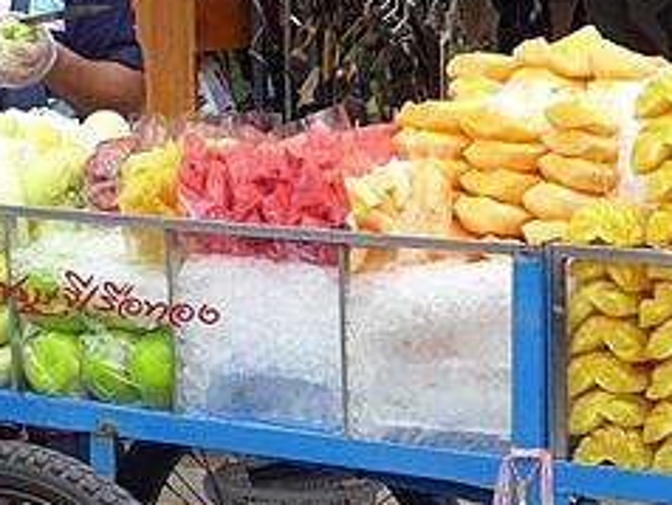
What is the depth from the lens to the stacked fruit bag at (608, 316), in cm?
366.0
